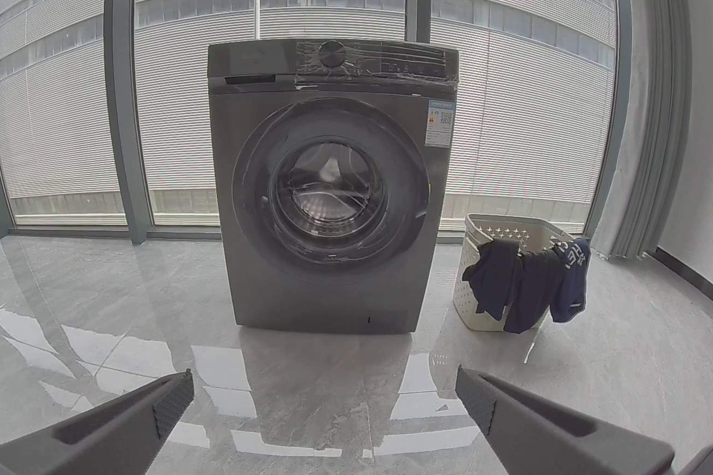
Question: Of the right or left border of the picture, which does the laundry basket seen at [534, 235] sit nearer to?
Answer: right

Question: To bring the laundry basket seen at [534, 235] to the middle of the view, should the viewport pan left or right?
Answer: right

